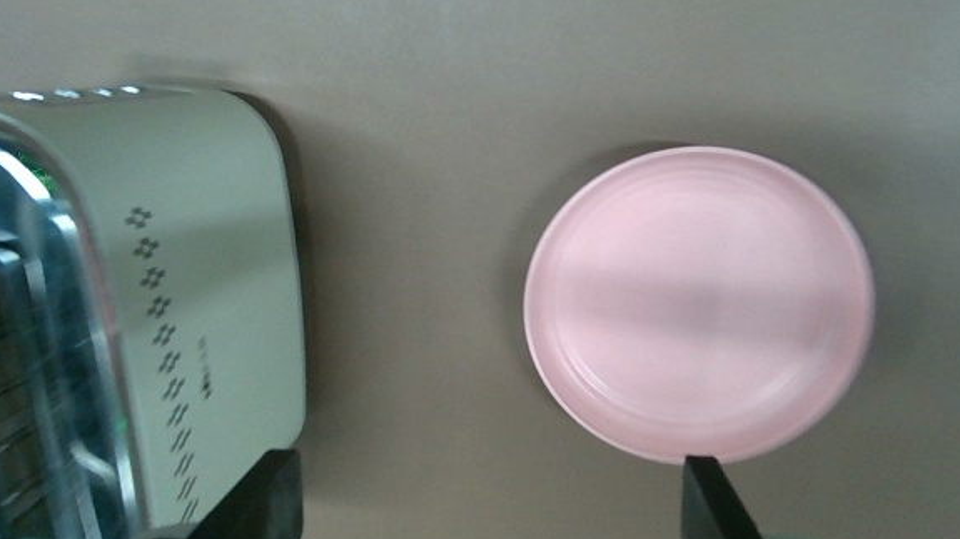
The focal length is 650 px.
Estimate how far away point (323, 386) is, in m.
0.45
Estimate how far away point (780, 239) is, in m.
0.38
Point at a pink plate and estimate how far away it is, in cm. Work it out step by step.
Location: (702, 287)
Edge pixels: (525, 304), (872, 304)
Size in pixels = 872 - 525 = 347 px
Actual size: about 20.7 cm
Distance = focal length * actual size / size in pixels = 650 * 20.7 / 347 = 38.8 cm
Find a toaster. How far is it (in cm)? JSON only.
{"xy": [149, 304], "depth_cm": 27.1}
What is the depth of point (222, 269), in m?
0.32
